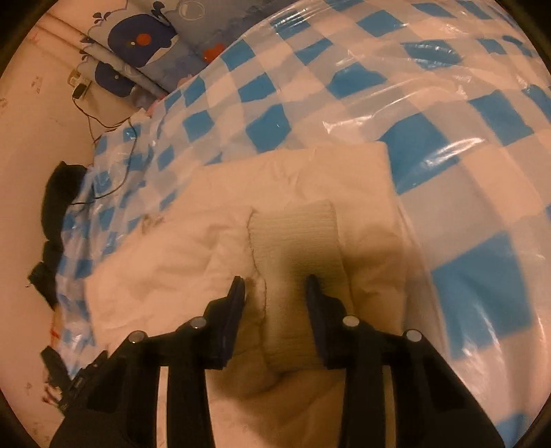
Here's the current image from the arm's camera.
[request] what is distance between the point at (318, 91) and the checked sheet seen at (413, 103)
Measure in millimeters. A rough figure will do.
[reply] 113
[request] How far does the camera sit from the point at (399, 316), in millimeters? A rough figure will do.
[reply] 93
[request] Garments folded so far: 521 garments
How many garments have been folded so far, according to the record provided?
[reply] A total of 521 garments have been folded so far.
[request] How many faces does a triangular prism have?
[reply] A triangular prism has five faces.
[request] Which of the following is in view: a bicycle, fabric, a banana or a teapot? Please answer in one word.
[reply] Fabric
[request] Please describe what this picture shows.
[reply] The picture shows a pale, crumpled piece of fabric lying on a glossy blue-and-white checked covering, with dark gripper fingers in the foreground.
